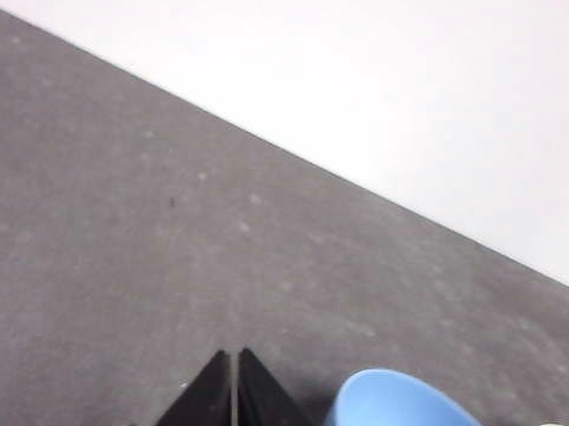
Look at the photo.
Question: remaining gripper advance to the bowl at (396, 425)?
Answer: 18.3 cm

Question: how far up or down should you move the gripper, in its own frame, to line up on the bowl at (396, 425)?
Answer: down: 16.9 cm

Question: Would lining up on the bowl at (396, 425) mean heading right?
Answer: yes

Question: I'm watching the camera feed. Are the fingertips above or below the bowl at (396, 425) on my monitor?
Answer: above

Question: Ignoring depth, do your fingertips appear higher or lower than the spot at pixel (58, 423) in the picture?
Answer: higher

